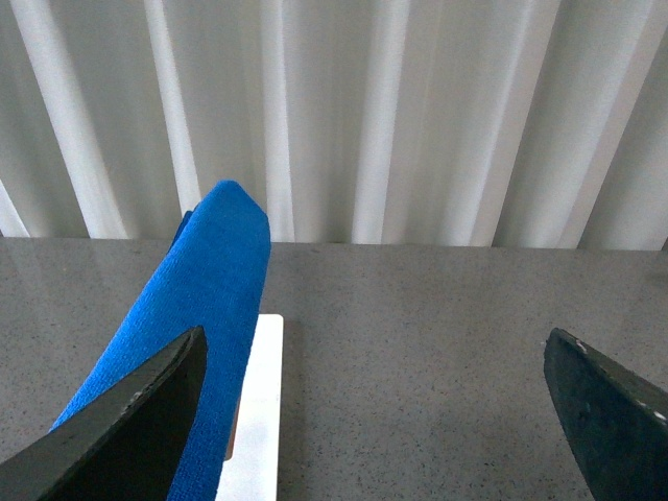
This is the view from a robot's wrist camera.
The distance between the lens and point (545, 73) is 23 inches.
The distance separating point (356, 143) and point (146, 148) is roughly 13 inches.
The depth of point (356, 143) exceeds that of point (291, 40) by 4 inches.
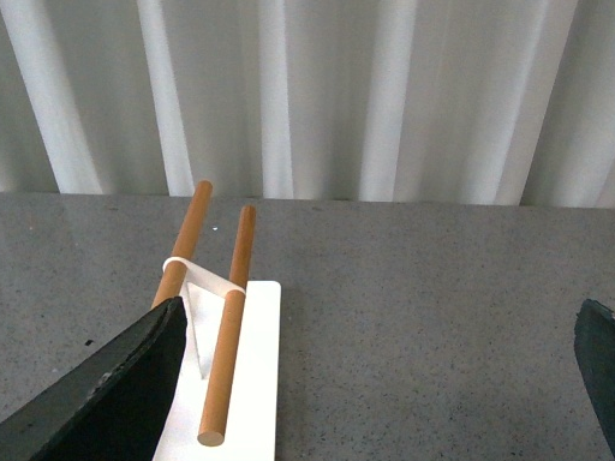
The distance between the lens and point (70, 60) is 24 inches.
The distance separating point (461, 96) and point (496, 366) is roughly 14 inches.
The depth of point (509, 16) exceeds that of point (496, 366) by 4 inches.
